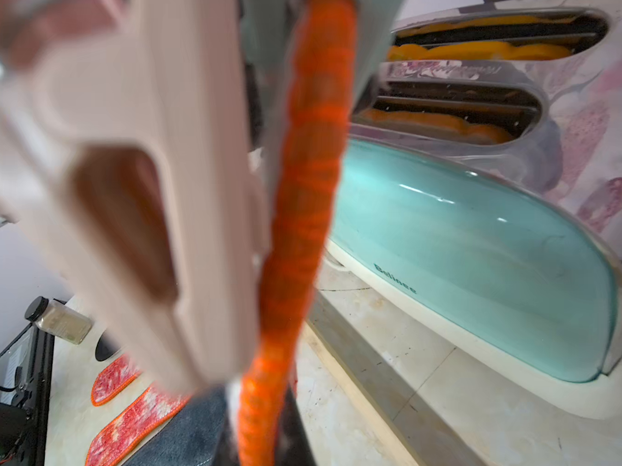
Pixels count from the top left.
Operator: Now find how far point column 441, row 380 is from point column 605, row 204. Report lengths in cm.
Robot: 19.4 cm.
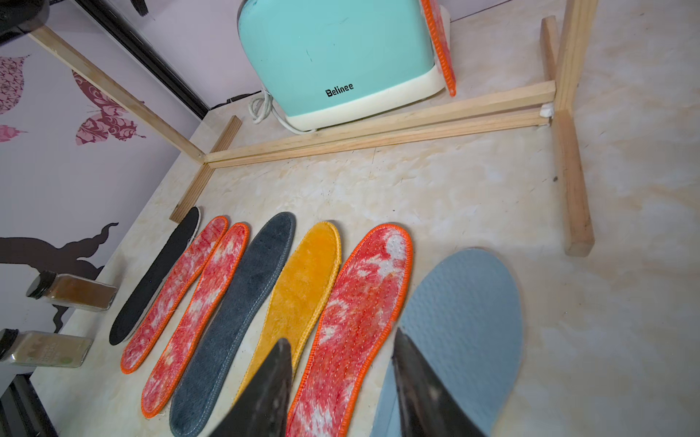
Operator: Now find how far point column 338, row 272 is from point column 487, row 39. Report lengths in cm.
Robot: 37.2 cm.
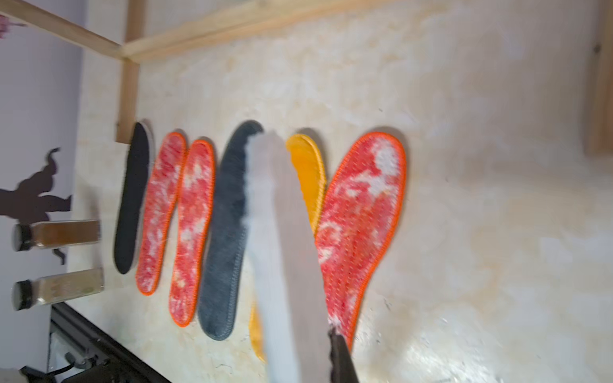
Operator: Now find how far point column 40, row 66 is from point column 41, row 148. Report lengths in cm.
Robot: 16.3 cm.
